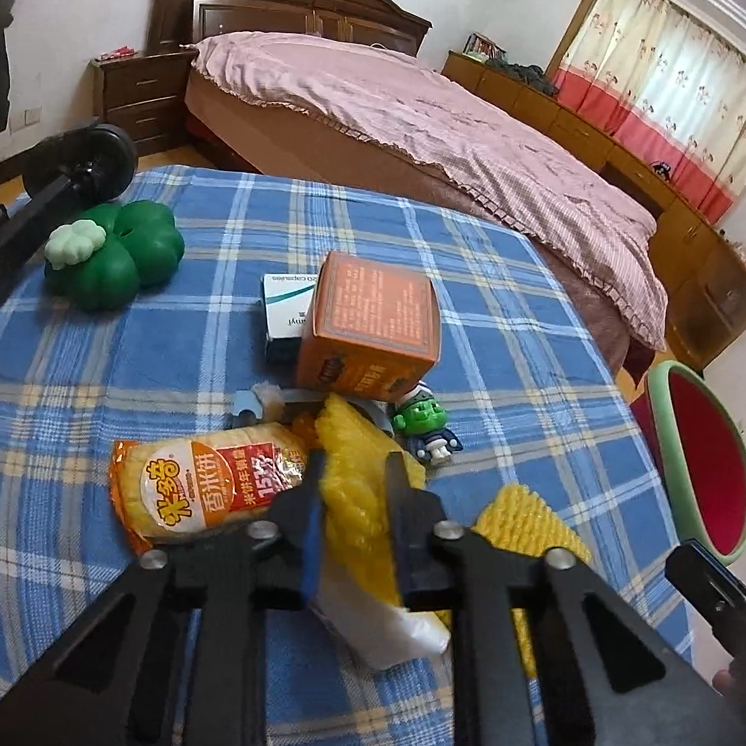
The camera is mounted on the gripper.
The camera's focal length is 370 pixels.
Does a 2.2 cm opening suffice to grasp the orange box across its width? Write 1 for yes and 0 for no.
Answer: 0
Need to know the nearer one: the green pumpkin toy or the orange box. Answer in a sentence.
Answer: The orange box is closer to the camera.
In this picture, how far from the camera is the blue plaid cloth? Tell me briefly.
Answer: Somewhere near 14.3 cm.
